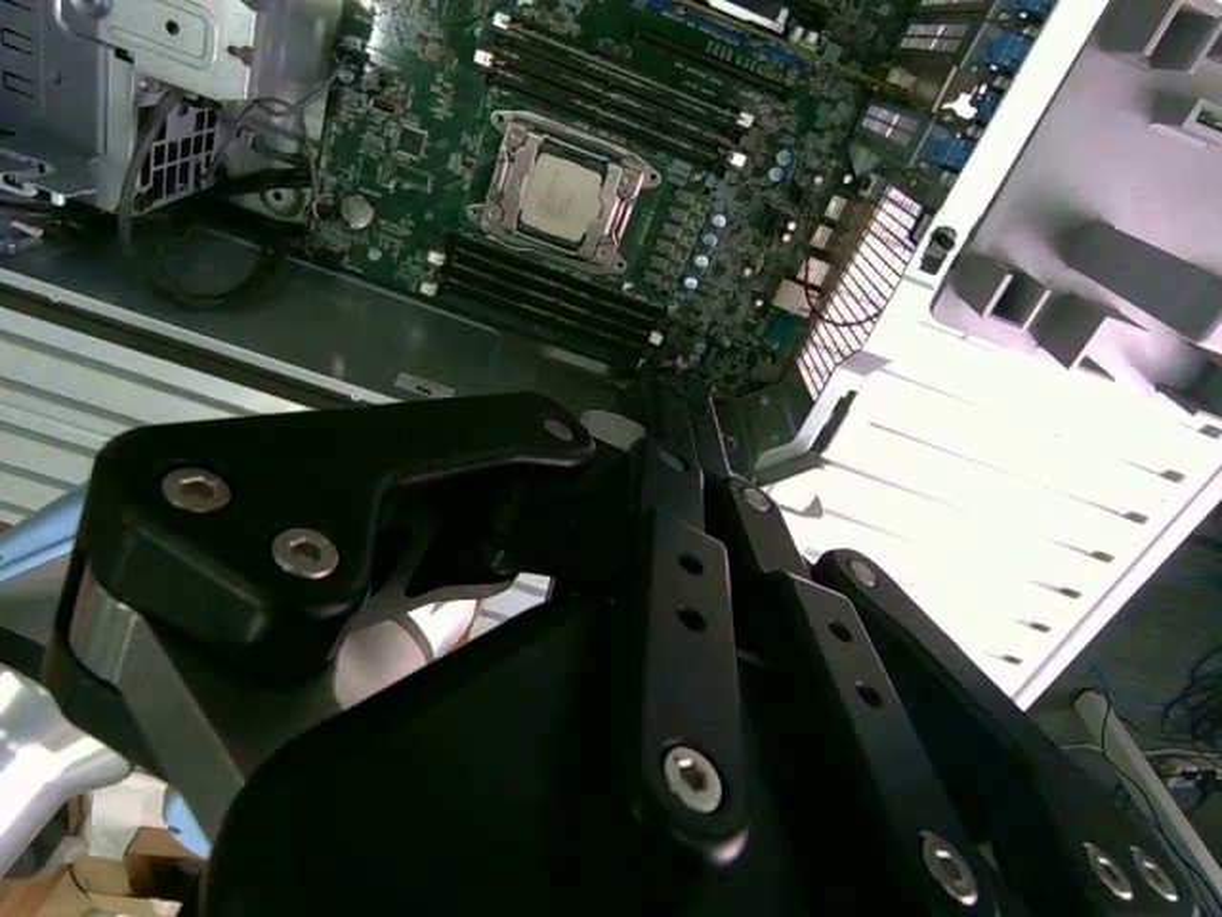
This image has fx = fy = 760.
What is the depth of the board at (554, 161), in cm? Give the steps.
Physical size: about 29.8 cm
Edge pixels: (324, 127), (832, 204)
Size in pixels = sqrt((832 - 324)^2 + (204 - 127)^2) = 514 px
Distance from the camera = focal length * physical size / size in pixels = 760 * 29.8 / 514 = 44.1 cm
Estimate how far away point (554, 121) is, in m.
0.427
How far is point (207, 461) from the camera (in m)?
0.080
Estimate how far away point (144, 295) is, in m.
0.363
